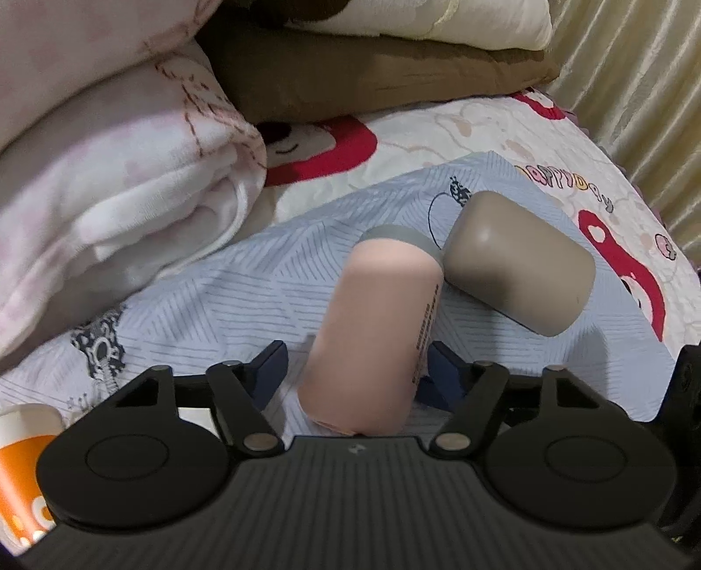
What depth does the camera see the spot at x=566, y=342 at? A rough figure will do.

243 mm

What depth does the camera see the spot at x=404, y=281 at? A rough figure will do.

171 mm

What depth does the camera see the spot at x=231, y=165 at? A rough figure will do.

201 mm

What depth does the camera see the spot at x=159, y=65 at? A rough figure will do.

153 mm

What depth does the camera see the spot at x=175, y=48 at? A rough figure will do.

170 mm

